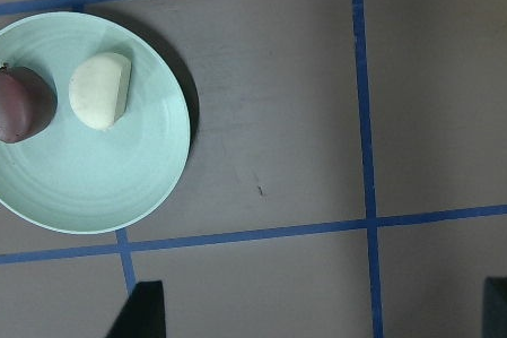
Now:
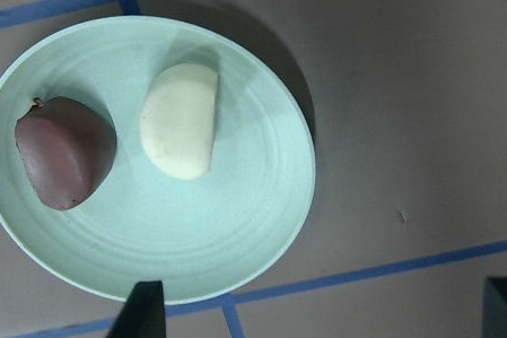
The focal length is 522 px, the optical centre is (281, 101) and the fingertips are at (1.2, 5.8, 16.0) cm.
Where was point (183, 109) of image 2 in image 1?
[99, 76]
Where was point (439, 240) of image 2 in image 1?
[291, 214]
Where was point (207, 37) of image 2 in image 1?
[125, 35]
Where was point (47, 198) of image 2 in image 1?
[0, 131]
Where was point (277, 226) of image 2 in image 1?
[163, 183]
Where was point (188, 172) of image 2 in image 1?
[98, 122]
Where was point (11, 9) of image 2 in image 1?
[0, 4]
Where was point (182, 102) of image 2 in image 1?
[99, 71]
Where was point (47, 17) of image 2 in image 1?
[24, 12]
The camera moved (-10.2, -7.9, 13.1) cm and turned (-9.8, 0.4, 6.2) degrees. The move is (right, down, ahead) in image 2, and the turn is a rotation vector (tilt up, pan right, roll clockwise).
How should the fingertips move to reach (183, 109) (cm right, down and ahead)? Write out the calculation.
In image 1: (99, 76)
Lens distortion: small
With the camera's turn undone = (99, 76) rotated by (9.8, -0.4, -6.2) degrees = (85, 6)
Disparity in y = 6 − 109 = -103 px
Pixels from centre = 6 − 101 = -95 px
Depth = (focal length × move down − pixels from centre × move ahead) / disparity = (522 × (-7.9) − (-95) × 13.1) / (-103) = (-4123.8 − (-1244.5)) / (-103) = -2879.3 / (-103) = 28.0 cm
Right of the camera = (x − centre x) × depth / focal length = (183 − 281) × 28.0 / 522 = -5.3 cm
Down from the camera = (y − centre y) × depth / focal length = (109 − 101) × 28.0 / 522 = 0.4 cm
From the fingertips = (right, down, depth) − fingertips = (-5.3, 0.4, 28.0) − (1.2, 5.8, 16.0) = (-6.5, -5.4, 12.0) cm
Would closing now pinch that exact spot? no
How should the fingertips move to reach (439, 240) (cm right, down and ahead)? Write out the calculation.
In image 1: (291, 214)
Lens distortion: small
With the camera's turn undone = (291, 214) rotated by (9.8, -0.4, -6.2) degrees = (294, 122)
Disparity in x = 294 − 439 = -145 px
Pixels from centre = 294 − 281 = 13 px
Depth = (focal length × move right − pixels from centre × move ahead) / disparity = (522 × (-10.2) − 13 × 13.1) / (-145) = (-5324.4 − 170.3) / (-145) = -5494.7 / (-145) = 37.9 cm
Right of the camera = (x − centre x) × depth / focal length = (439 − 281) × 37.9 / 522 = 11.5 cm
Down from the camera = (y − centre y) × depth / focal length = (240 − 101) × 37.9 / 522 = 10.1 cm
From the fingertips = (right, down, depth) − fingertips = (11.5, 10.1, 37.9) − (1.2, 5.8, 16.0) = (10.3, 4.3, 21.9) cm
Would closing now pinch that exact spot? no
